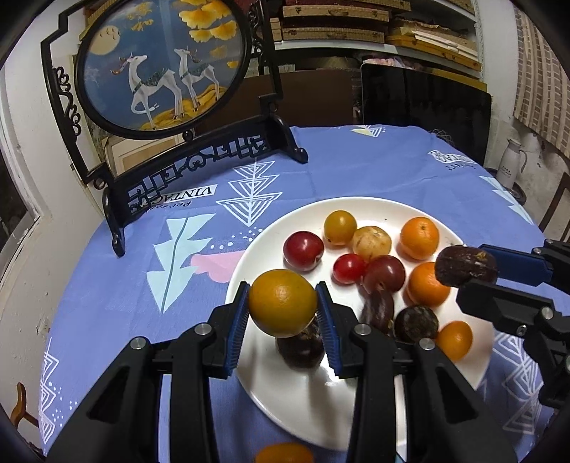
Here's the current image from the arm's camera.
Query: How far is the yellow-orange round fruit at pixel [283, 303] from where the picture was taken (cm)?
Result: 9.4
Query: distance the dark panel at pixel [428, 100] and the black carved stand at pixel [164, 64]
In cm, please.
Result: 118.6
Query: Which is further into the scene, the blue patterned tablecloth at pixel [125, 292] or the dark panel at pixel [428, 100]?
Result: dark panel
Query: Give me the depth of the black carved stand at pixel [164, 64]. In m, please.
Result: 0.228
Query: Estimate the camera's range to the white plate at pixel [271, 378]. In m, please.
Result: 0.138
